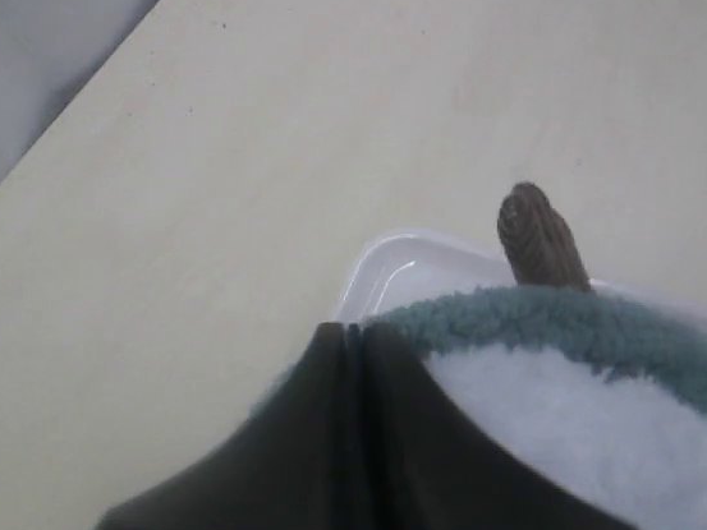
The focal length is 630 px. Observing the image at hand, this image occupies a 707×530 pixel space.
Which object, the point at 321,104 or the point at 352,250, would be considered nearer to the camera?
the point at 352,250

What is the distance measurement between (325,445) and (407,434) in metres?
0.011

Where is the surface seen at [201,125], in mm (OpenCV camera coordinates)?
(-95, -87, 391)

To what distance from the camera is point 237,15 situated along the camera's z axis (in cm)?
42.3

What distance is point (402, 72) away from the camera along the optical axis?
0.370 meters

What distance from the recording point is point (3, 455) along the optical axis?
333 mm

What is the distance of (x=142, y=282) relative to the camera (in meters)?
0.355

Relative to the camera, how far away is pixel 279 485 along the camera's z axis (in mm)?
64

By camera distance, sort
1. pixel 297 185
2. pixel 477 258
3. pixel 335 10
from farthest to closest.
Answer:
1. pixel 335 10
2. pixel 297 185
3. pixel 477 258

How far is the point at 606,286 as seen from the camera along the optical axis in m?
0.290

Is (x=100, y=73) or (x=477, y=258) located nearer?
(x=477, y=258)

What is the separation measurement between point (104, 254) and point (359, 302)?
0.519ft

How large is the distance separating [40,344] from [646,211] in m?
0.324

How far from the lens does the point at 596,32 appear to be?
0.349 m

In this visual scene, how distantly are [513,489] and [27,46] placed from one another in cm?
42.3

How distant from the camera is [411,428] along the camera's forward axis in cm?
8.0

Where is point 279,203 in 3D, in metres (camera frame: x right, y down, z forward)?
(-0.042, -0.035, 0.353)

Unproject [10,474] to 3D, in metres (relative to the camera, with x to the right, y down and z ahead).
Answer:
(-0.171, 0.104, 0.328)

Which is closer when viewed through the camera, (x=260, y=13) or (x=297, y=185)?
(x=297, y=185)

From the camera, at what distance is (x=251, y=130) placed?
0.379 meters

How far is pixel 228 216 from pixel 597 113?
0.687ft

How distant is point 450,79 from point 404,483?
32.5 centimetres

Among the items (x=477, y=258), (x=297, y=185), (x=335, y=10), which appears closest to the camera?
(x=477, y=258)
